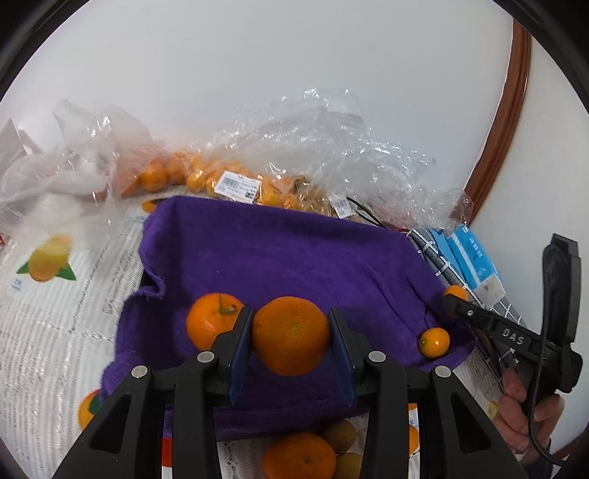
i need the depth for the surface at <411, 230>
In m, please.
Around 0.329 m.
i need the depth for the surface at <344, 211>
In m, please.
Around 0.337 m.
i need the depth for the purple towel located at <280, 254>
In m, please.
Around 0.246 m.
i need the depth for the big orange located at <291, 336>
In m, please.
Around 0.094 m.
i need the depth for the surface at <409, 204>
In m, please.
Around 0.424 m.
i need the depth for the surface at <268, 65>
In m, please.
Around 0.294 m.
